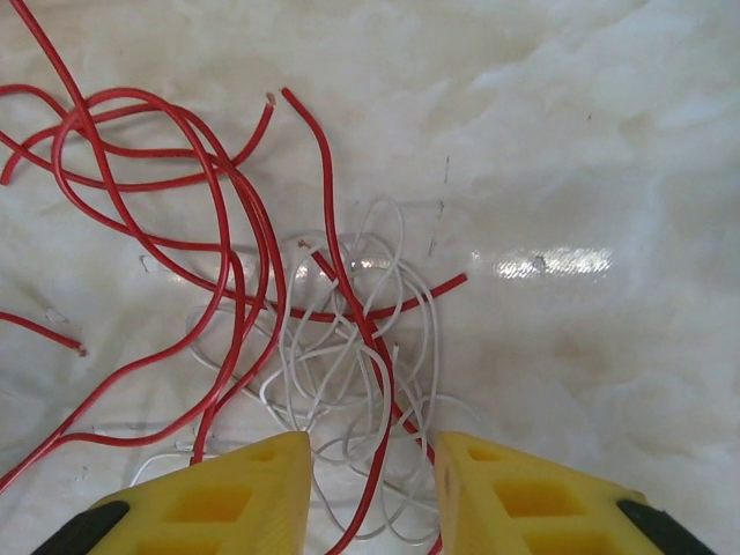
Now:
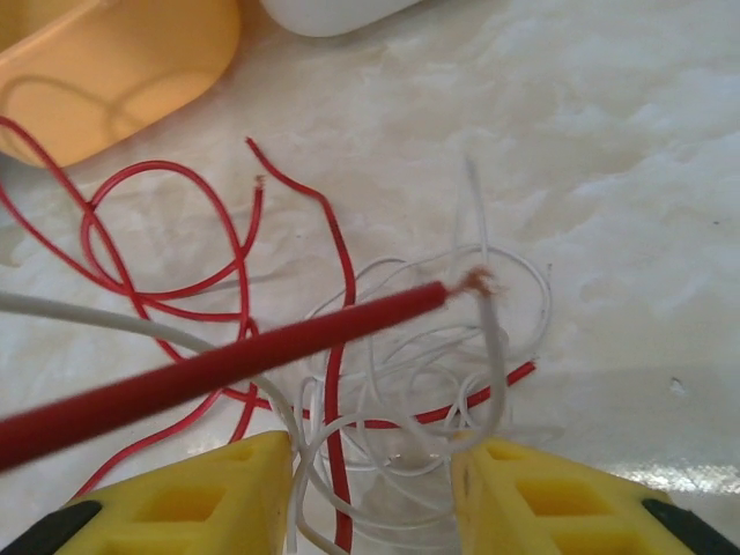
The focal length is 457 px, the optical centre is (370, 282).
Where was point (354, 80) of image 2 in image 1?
out of view
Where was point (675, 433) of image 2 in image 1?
[534, 297]
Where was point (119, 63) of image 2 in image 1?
out of view
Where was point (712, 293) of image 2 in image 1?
[576, 183]
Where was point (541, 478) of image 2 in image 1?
on the gripper
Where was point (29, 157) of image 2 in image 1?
out of view
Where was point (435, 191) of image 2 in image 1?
[341, 78]
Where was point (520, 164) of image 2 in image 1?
[424, 49]
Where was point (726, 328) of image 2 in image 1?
[581, 213]
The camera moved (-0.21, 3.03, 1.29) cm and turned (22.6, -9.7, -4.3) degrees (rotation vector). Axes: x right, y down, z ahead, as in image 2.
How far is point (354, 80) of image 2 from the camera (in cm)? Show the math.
Match in image 1: out of view, so can't triangulate
Estimated depth ~ 20.6 cm
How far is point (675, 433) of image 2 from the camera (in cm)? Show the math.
Match in image 1: (534, 297)
Lens distortion: small
Corrected for the turn = (534, 297) rotated by (-22.6, 9.7, 4.3) degrees = (644, 519)
Parallax in y = 519 - 433 = 86 px
Pixels from centre = 519 - 282 = 237 px
Depth = (focal length * move down - pixels from centre * move ahead) / parallax = (457 * 3.03 - 237 * 1.29) / 86 = (1384.71 - 305.73) / 86 = 1078.98 / 86 = 12.5 cm
